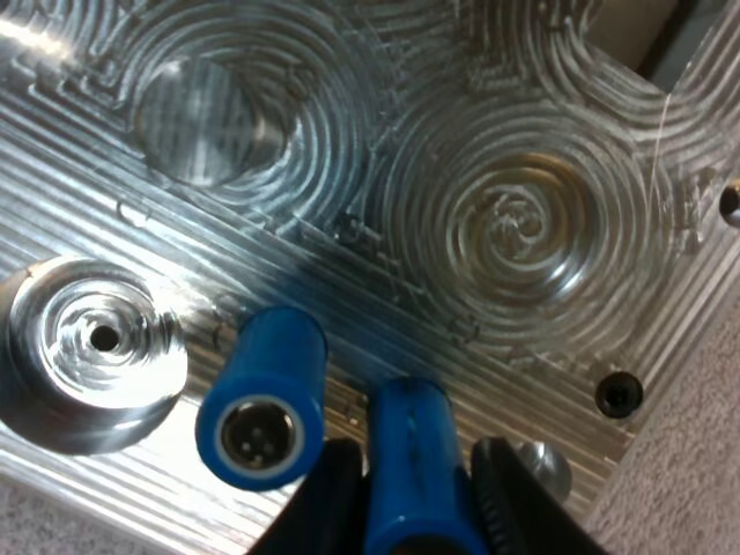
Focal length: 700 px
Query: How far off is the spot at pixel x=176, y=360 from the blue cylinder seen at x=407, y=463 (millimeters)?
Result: 61
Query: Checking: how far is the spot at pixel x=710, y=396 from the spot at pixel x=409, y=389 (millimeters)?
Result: 124
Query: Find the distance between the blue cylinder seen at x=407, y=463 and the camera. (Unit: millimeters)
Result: 107
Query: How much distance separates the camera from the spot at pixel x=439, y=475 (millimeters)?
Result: 103
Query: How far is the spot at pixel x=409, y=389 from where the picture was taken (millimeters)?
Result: 145
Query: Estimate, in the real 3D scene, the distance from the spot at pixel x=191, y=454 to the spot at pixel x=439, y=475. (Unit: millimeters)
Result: 67
